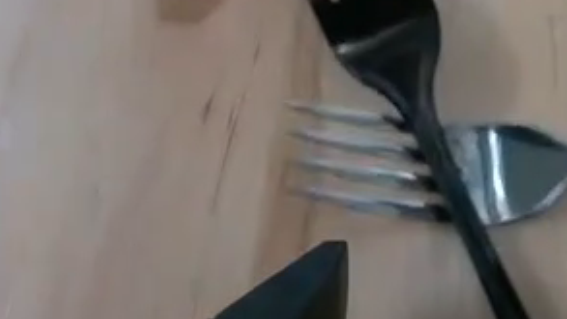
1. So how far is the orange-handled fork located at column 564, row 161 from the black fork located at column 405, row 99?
That's roughly 0.035 m.
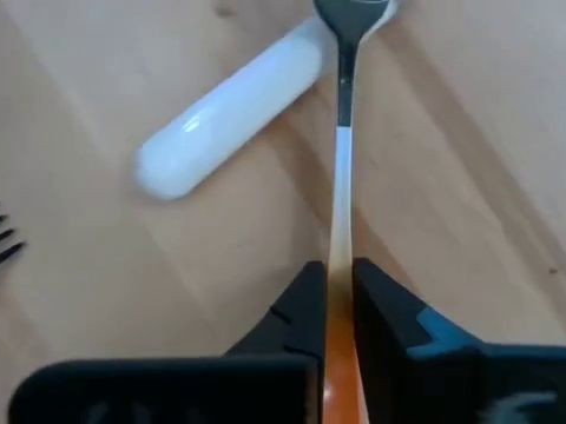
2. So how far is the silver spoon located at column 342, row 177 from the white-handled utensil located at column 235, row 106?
That's roughly 0.035 m.
